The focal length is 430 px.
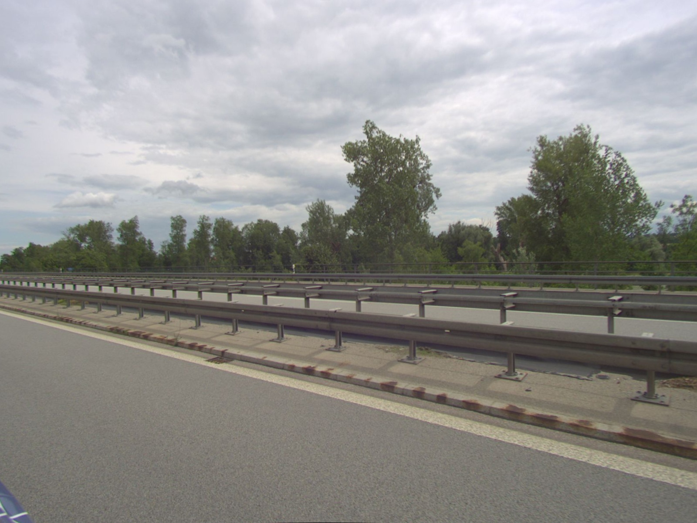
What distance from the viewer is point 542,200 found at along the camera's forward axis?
197 feet

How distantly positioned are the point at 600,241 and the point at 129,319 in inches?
1773

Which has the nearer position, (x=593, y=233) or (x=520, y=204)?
(x=593, y=233)

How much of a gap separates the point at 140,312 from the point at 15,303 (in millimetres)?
9500

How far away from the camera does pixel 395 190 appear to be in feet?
170

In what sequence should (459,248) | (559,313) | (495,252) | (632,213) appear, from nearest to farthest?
(559,313), (632,213), (495,252), (459,248)

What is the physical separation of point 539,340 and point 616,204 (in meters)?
46.4

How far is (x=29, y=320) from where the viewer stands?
12714 millimetres

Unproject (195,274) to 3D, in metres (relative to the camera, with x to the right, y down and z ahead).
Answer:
(-12.39, 1.04, 34.78)

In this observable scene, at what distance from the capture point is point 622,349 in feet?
13.9

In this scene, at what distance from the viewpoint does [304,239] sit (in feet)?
189

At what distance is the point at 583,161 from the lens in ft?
186

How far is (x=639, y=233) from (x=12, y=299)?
5277 cm

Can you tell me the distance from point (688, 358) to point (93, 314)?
13478mm

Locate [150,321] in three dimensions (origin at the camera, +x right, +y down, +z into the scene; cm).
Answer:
(-489, 143, 1048)

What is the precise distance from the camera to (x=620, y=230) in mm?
47502

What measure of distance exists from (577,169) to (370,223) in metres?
22.9

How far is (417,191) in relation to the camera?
2033 inches

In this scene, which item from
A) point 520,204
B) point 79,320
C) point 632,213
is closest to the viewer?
point 79,320

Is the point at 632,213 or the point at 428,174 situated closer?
the point at 632,213

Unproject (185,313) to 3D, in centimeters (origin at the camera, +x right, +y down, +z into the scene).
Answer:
(-337, 104, 883)

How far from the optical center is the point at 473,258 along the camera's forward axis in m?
78.0

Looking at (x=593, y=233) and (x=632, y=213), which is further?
(x=593, y=233)
